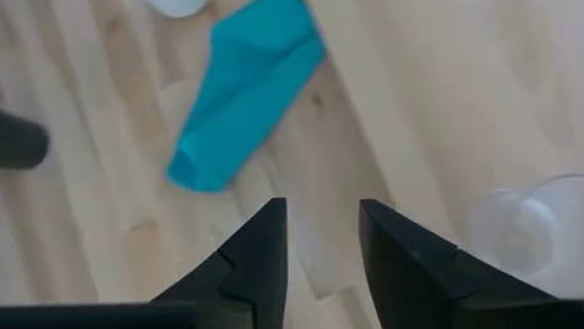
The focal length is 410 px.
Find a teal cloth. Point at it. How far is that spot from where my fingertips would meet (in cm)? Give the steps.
Where the fingertips would meet: pixel (333, 216), depth ≈ 10.9 cm
Teal cloth: pixel (267, 47), depth ≈ 45.2 cm
Forward = object depth − fingertip depth = 45.2 − 10.9 = 34.3 cm
Right of the fingertips ≈ -4.1 cm
Down from the fingertips ≈ -12.9 cm
Total distance = √(forward² + right² + down²) = √(34.3² + (-4.1)² + (-12.9)²) = 36.9 cm
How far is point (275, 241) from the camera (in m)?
0.079
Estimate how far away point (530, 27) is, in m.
0.299
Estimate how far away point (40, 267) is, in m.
0.454
